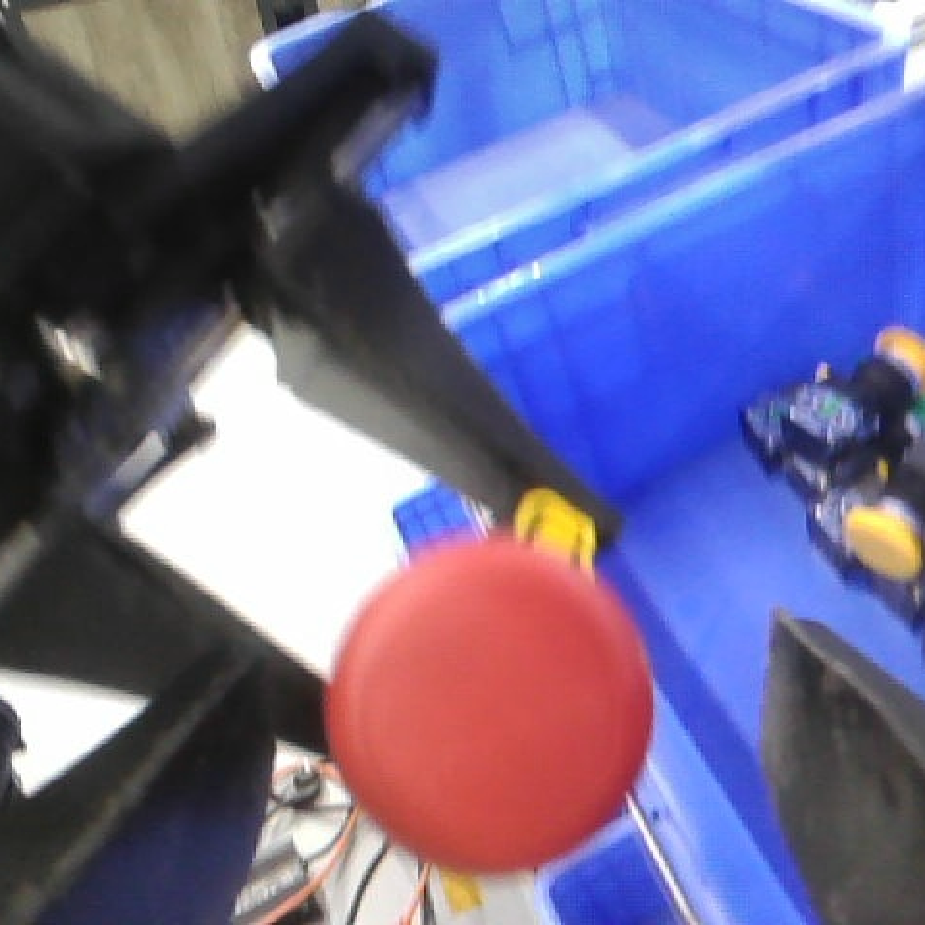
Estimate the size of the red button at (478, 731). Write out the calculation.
Real size ≈ 3.6 cm
Opposite edges: (418, 852), (562, 563)
Size in pixels = sqrt((562 - 418)^2 + (852 - 563)^2) = 323 px
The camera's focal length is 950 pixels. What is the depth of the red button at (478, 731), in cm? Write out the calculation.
Distance from the camera = focal length * real size / size in pixels = 950 * 3.6 / 323 = 10.6 cm
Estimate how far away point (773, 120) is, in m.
0.51
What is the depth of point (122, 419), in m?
0.15
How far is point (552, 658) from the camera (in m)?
0.11
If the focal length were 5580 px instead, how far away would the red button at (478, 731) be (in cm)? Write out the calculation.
Distance from the camera = focal length * real size / size in pixels = 5580 * 3.6 / 323 = 62.2 cm
